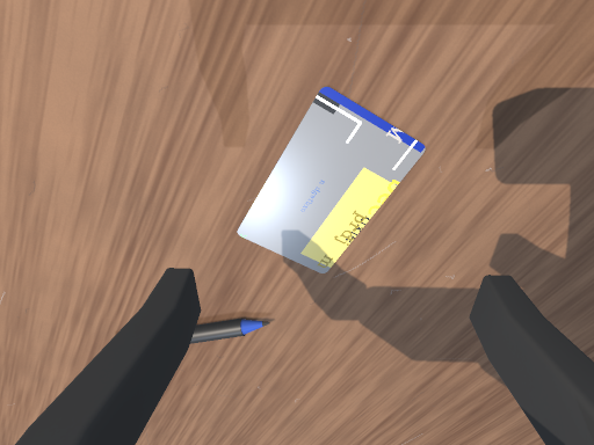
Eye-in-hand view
In this image, which is closer: the card @ (328, 181) or pixel (448, 384)? -> the card @ (328, 181)
Compute the depth of pixel (314, 325) in camera coordinates. -> approximately 232 mm
From the camera, how far is pixel (482, 408)? -> approximately 275 mm
